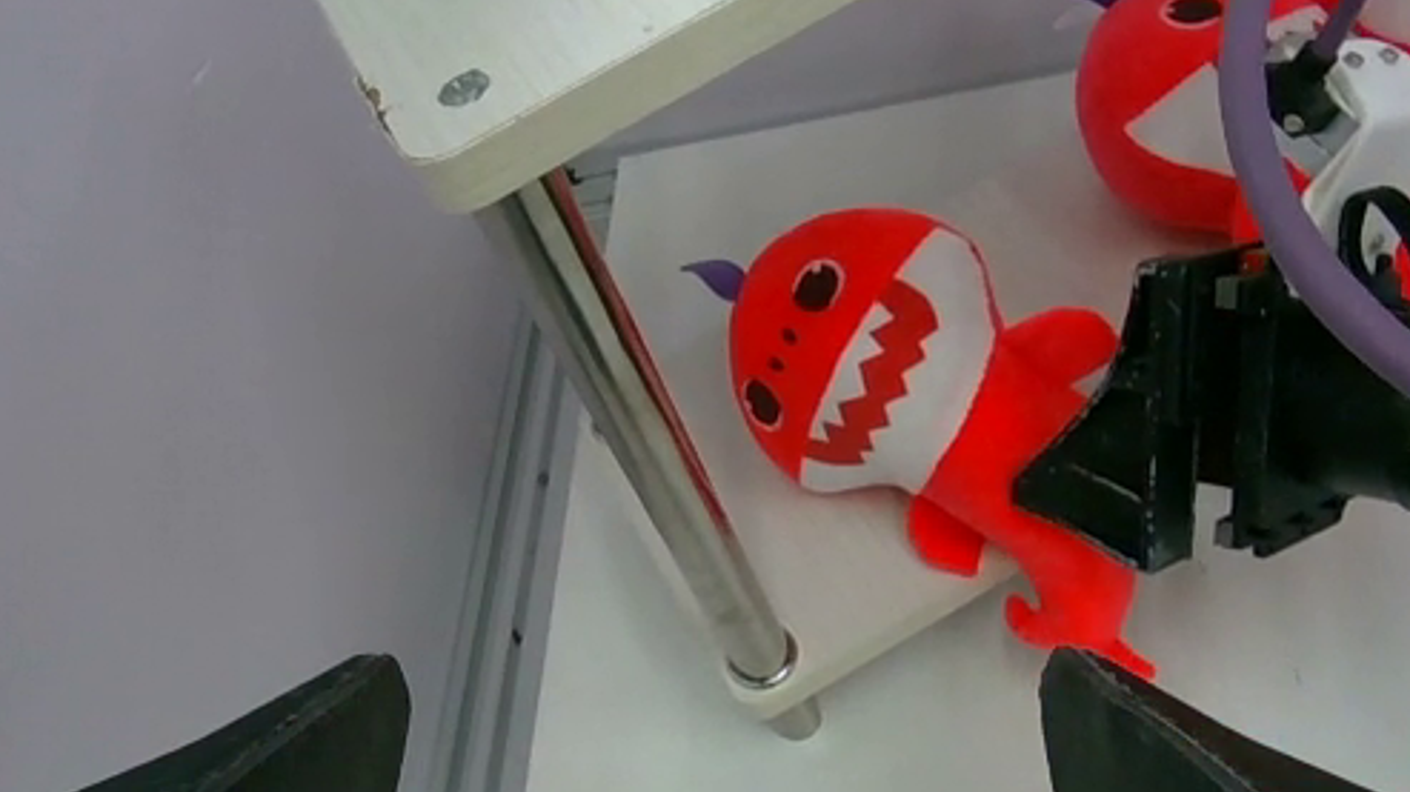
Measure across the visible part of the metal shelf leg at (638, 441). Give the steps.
True size ≈ 2.2 cm
Opposite edges: (613, 454), (680, 421)
Apparent size = √((680 - 613)² + (454 - 421)²) = 75 px
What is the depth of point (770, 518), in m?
0.508
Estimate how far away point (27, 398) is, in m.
0.386
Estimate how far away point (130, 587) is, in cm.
42.4
